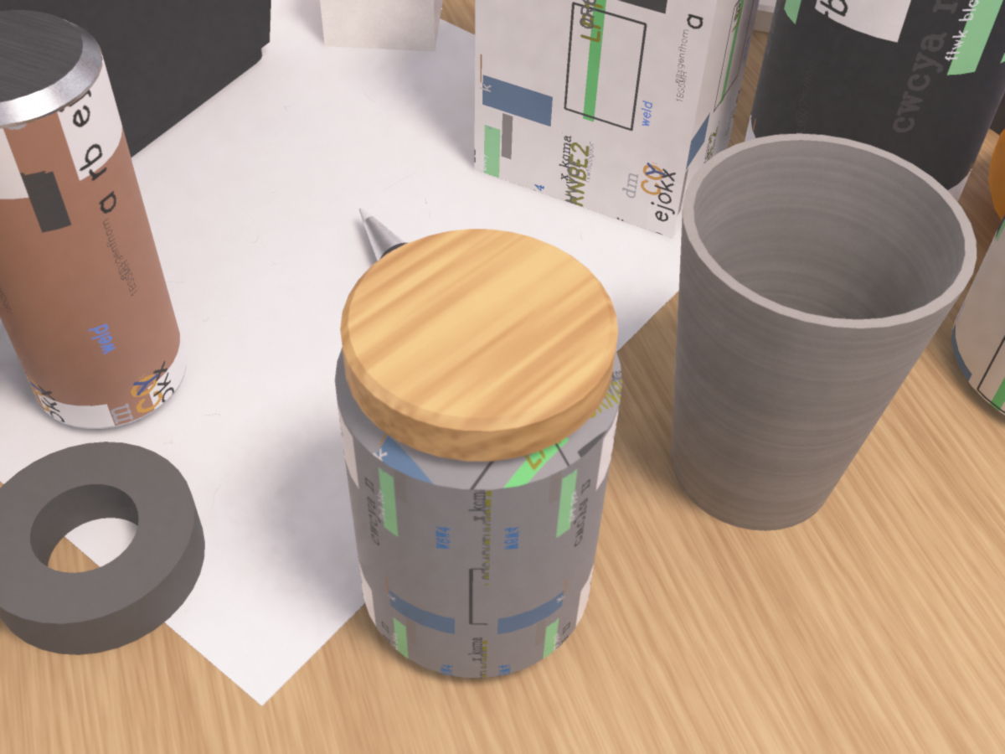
is the cup at x=785, y=367 closer than 0.15 m to the camera
Options: Yes | No
No
what's the real distance the cup at x=785, y=367 to the can at x=77, y=235
Options: 0.20 m | 0.42 m | 0.87 m
0.20 m
Is the jar at x=477, y=445 farther from the camera than the can at x=77, y=235, or is it the other way around?
Options: the can | the jar
the can
Pixel x=58, y=587 vs pixel x=257, y=22: is the first one nearer the camera?
Options: Yes | No
Yes
